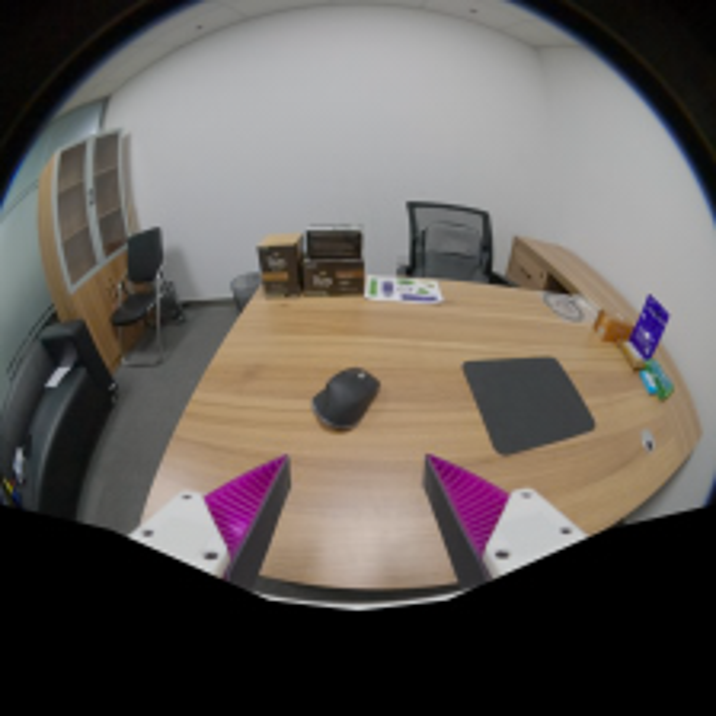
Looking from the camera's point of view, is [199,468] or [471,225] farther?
[471,225]

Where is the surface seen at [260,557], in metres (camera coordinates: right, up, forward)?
(-0.039, -0.079, 0.083)

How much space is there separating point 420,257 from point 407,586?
1.12m

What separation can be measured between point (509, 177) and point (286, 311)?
173.7 centimetres

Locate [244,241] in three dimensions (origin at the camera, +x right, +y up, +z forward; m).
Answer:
(-0.823, 0.834, 1.781)

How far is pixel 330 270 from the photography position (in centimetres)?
64.5

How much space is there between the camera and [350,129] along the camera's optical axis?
127.0cm

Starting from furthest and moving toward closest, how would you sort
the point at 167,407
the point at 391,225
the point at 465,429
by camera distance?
1. the point at 391,225
2. the point at 167,407
3. the point at 465,429

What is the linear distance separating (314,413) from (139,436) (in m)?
1.38

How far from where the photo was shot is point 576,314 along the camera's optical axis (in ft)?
2.23

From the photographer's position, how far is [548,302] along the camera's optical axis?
28.44 inches

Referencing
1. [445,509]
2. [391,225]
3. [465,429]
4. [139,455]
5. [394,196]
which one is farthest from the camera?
[391,225]

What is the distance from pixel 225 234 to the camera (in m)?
1.74

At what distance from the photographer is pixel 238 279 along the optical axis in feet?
6.32

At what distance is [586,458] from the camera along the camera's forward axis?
326 millimetres

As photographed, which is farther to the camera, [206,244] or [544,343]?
[206,244]

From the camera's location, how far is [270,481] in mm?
122

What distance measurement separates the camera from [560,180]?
124.4 cm

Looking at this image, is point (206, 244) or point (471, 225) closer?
point (471, 225)

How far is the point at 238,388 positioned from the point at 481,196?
1.81 meters

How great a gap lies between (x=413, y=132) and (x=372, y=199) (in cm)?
54.6

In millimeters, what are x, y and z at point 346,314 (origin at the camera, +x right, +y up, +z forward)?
(-26, 95, 630)

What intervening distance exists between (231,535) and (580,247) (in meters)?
2.02
